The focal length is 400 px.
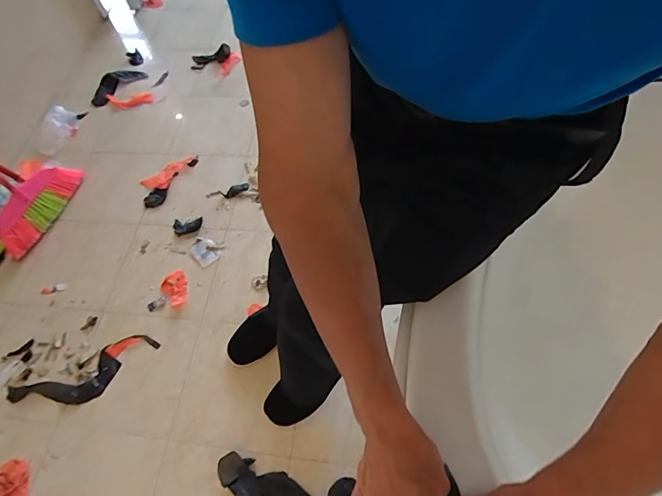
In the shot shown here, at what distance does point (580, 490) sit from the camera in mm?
306

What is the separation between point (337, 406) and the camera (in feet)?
3.11

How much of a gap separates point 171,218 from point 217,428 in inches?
25.82

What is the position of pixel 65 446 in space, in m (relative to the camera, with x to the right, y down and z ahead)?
(-0.631, 0.471, 0.930)

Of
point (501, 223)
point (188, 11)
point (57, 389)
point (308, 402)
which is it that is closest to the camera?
point (501, 223)

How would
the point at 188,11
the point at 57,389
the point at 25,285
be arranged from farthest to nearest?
1. the point at 188,11
2. the point at 25,285
3. the point at 57,389

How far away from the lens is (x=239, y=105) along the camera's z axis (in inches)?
56.92

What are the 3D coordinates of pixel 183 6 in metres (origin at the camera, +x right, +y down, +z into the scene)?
(-0.617, -1.007, 1.653)

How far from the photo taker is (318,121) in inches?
10.41

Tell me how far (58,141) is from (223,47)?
2.285ft

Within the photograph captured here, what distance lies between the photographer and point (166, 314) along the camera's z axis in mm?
1104

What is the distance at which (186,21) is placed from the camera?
5.306ft

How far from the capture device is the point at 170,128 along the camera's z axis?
4.753 ft

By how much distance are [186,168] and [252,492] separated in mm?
996

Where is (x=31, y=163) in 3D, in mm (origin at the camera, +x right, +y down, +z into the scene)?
(-1016, -288, 1324)

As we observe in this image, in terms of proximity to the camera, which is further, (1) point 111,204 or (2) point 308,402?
(1) point 111,204

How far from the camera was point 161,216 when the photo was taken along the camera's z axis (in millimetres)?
1265

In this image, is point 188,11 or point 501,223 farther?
point 188,11

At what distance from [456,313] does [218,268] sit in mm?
845

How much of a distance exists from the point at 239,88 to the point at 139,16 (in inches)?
23.54

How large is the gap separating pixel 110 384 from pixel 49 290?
1.175 feet

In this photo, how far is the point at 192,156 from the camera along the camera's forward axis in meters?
1.37

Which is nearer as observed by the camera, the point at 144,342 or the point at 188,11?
the point at 144,342
